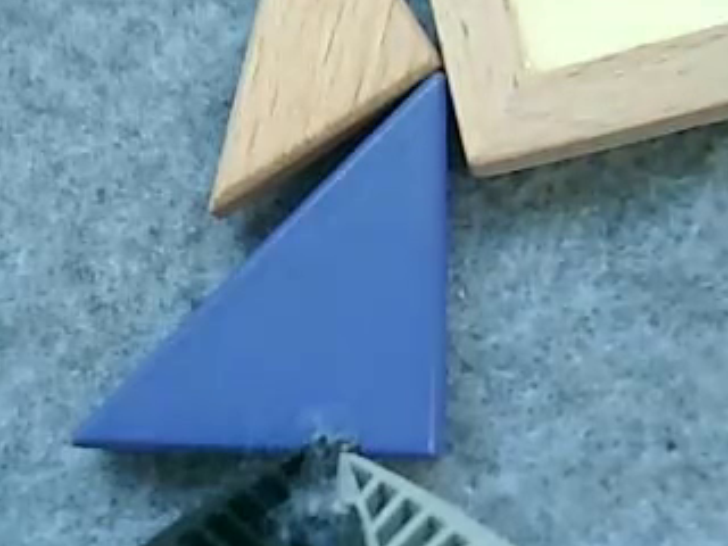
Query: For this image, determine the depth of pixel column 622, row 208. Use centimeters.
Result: 12.7 cm
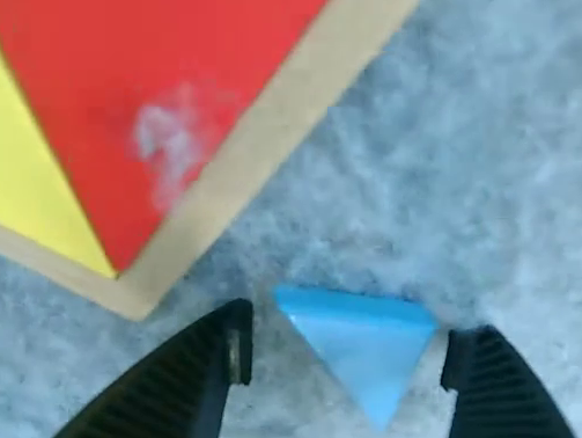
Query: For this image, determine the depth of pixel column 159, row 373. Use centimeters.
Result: 9.4 cm
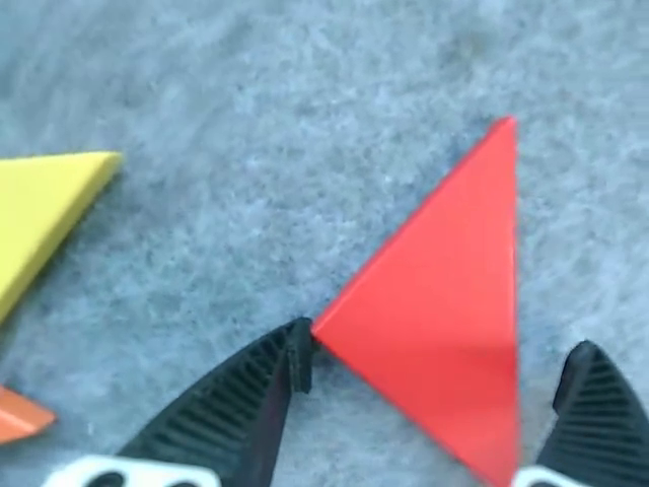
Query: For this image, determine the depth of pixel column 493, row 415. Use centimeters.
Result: 10.8 cm
